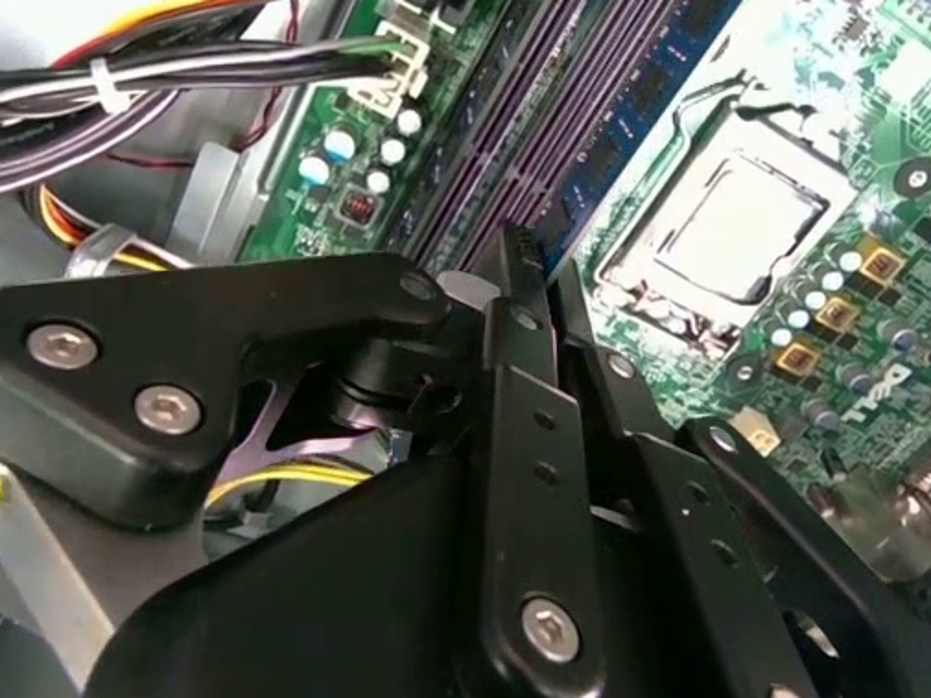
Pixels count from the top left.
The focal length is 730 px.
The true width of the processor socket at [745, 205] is 6.4 cm.
